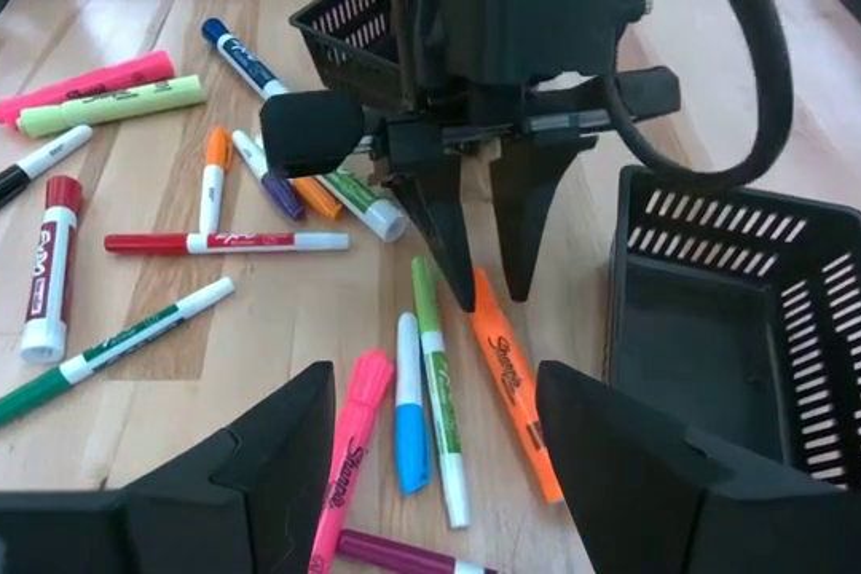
Input: I need the green marker at (x=78, y=367) at the light-blue marker at (x=412, y=428). Do I move it left or right in the picture?
A: right B: left
Output: A
Input: To avoid the light-blue marker at (x=412, y=428), does the gripper need to move down or up in the image?
A: down B: up
Output: B
